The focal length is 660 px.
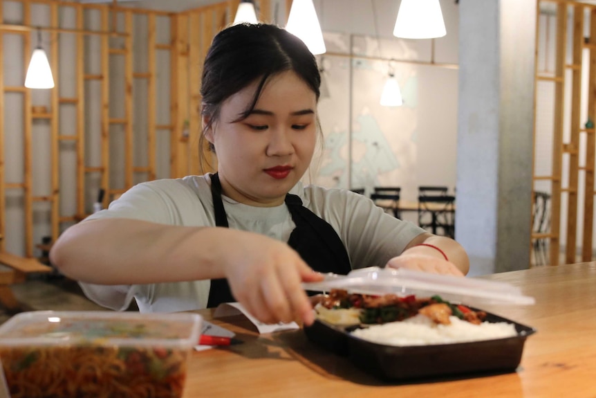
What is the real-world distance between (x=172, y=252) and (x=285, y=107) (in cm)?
59

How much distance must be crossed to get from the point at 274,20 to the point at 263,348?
4.18 ft

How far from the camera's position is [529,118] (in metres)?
5.07

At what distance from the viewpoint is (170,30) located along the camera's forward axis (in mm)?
8742

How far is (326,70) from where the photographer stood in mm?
8102

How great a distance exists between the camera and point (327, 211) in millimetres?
1994

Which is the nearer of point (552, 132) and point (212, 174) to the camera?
point (212, 174)

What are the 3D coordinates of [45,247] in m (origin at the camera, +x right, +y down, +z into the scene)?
(-3.00, 0.57, 7.87)

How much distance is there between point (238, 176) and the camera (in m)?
1.68

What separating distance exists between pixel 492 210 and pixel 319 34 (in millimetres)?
2125

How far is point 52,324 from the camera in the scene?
864 millimetres

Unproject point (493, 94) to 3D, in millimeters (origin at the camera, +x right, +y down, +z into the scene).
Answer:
(1445, -772, 4910)

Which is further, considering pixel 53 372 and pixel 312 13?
pixel 312 13

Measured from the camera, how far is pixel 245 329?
4.24ft

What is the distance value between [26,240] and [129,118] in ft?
6.30

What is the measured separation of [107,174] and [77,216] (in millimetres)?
634

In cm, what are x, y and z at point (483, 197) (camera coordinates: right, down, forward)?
(140, -1, 500)

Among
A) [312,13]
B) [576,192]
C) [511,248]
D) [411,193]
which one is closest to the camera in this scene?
[312,13]

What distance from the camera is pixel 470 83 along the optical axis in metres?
5.09

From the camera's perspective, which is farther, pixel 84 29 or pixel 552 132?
pixel 552 132

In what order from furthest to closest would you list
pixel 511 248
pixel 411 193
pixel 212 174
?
pixel 411 193
pixel 511 248
pixel 212 174

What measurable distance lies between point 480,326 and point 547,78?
20.4 ft

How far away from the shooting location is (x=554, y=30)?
10023 mm
